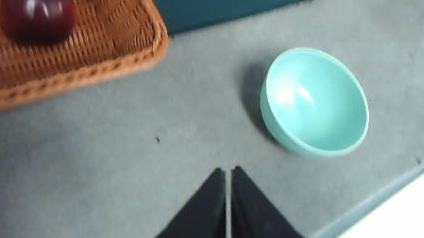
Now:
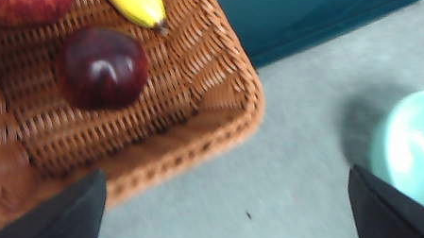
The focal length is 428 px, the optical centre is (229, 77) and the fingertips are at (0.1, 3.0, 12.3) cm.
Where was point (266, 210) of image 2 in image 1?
[173, 137]
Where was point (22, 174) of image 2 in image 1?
out of view
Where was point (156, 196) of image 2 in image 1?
[78, 119]
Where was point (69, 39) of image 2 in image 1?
out of view
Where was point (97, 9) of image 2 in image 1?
out of view
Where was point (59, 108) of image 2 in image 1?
[1, 44]
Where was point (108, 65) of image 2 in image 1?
[41, 1]
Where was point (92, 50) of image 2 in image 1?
out of view
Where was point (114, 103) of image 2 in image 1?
[46, 38]
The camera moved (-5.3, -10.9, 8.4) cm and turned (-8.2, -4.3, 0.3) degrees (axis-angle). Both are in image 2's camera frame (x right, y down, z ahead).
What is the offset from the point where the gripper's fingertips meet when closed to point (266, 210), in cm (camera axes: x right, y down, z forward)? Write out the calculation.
In image 1: (173, 137)
Lens distortion: small
Without the rotation = (173, 137) rotated by (8.2, 4.3, -0.3) degrees = (206, 75)
Parallax in y = 75 - 210 = -135 px
Pixels from centre = 75 - 77 = -2 px
Depth = (focal length · move down - pixels from centre · move ahead) / parallax = (428 · (-10.9) - (-2) · 8.4) / (-135) = (-4665.2 - (-16.8)) / (-135) = -4648.4 / (-135) = 34.4 cm
Right of the camera = (x - centre x) · depth / focal length = (266 - 229) · 34.4 / 428 = 3.0 cm
Down from the camera = (y - centre y) · depth / focal length = (210 - 77) · 34.4 / 428 = 10.7 cm
Offset = (right, down, depth) - fingertips = (3.0, 10.7, 34.4) - (0.1, 3.0, 12.3) = (2.9, 7.7, 22.1) cm
Between the fingers? no
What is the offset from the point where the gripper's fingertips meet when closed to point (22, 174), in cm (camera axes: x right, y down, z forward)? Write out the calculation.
In image 1: out of view, so can't triangulate
Depth ≈ 28.3 cm
Right of the camera = (x - centre x) · depth / focal length = (22 - 229) · 28.3 / 428 = -13.7 cm
Down from the camera = (y - centre y) · depth / focal length = (174 - 77) · 28.3 / 428 = 6.4 cm
Offset = (right, down, depth) - fingertips = (-13.7, 6.4, 28.3) - (0.1, 3.0, 12.3) = (-13.8, 3.4, 16.0) cm
Between the fingers? no
